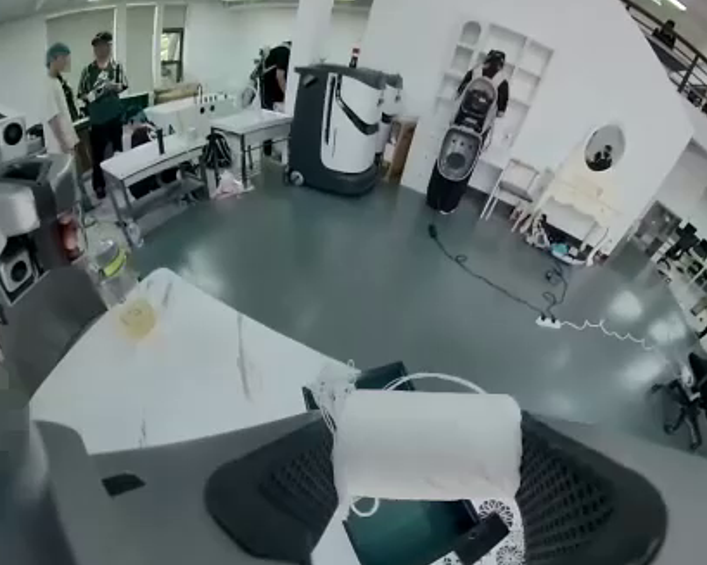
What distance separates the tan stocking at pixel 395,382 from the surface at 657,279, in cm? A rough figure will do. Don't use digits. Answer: not found
How far off is the white paper roll from whoever took this picture, in cm? A rough figure will do. Don't use digits. Answer: six centimetres
